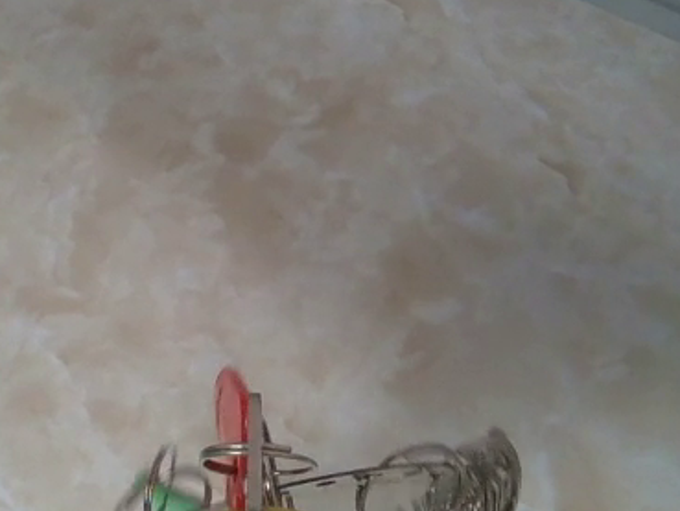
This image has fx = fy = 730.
Length of the straight line joining pixel column 509, row 32 and the desk at column 218, row 102, in centimetres? Just the number. 18.1
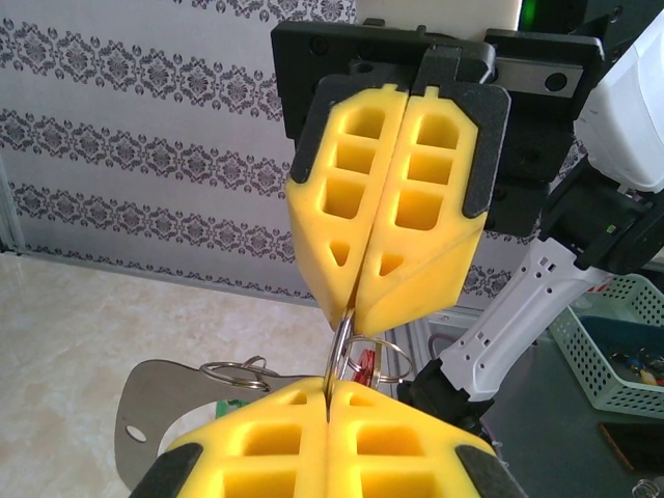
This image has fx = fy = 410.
Length of the straight line joining pixel column 578, row 453 and pixel column 30, row 328, in centimetres? Just the number. 83.4
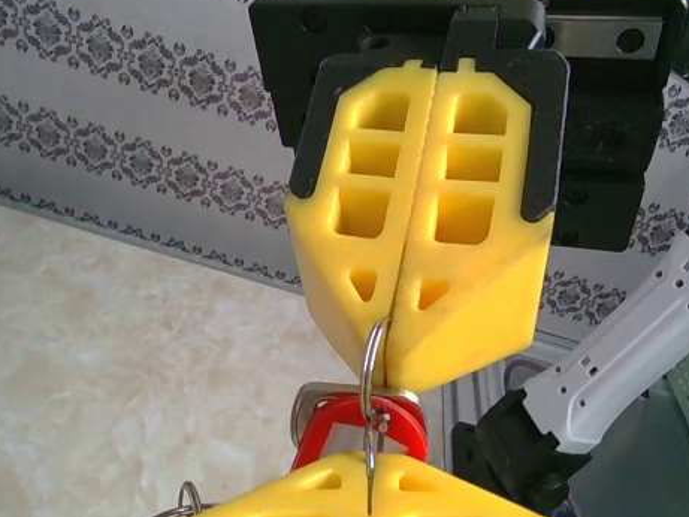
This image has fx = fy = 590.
Length of the straight line joining pixel column 417, row 166 and the red-tagged key at column 356, row 425, in centimetres? Just the number. 4.9
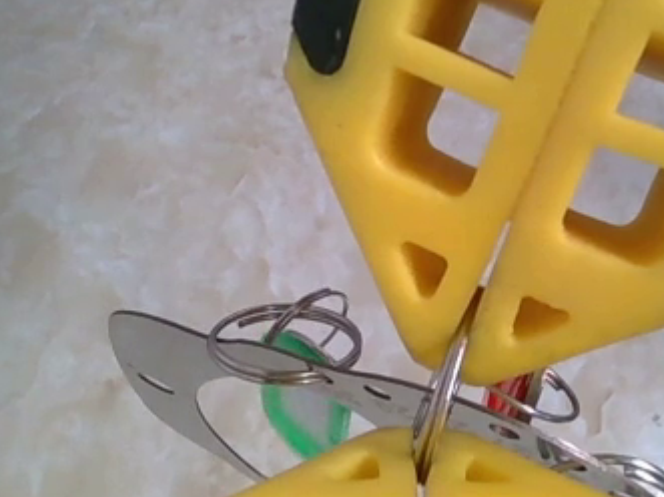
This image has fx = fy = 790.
Length of the straight line joining pixel column 442, row 313 and pixel column 253, row 27, in centimetres? Just the number. 60.8
